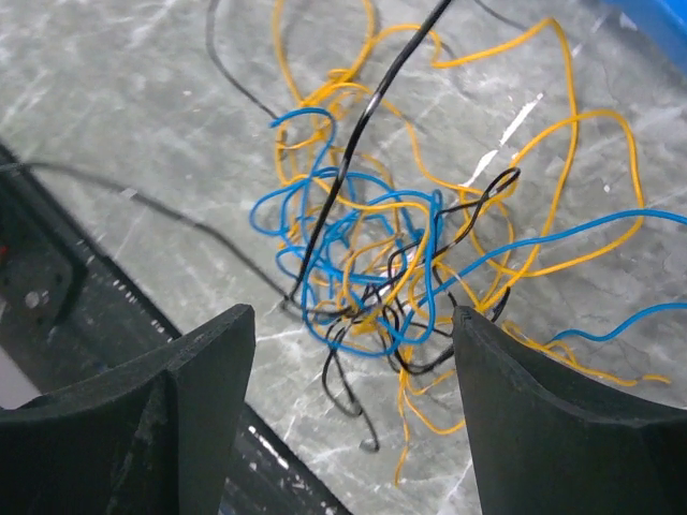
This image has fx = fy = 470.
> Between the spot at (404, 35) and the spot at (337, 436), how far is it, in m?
0.198 metres
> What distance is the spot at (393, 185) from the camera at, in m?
0.211 metres
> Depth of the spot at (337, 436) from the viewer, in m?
0.246 metres
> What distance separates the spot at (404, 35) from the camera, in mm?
198 millimetres
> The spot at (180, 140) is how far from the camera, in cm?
26.1 centimetres
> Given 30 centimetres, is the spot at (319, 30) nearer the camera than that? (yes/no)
yes
